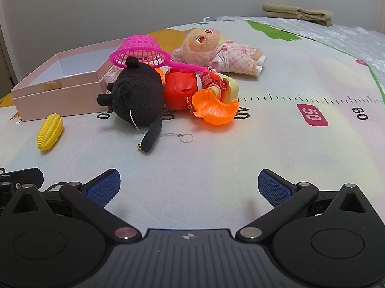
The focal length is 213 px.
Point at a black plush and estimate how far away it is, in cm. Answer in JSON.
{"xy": [138, 96], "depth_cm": 23.9}
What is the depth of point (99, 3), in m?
1.102
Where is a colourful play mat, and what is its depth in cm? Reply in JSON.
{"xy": [285, 150], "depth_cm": 21.2}
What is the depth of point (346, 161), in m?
0.185
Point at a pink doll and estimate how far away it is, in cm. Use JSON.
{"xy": [222, 51], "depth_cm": 35.9}
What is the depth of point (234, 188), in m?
0.184
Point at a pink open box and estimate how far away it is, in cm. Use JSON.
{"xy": [60, 96], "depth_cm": 28.9}
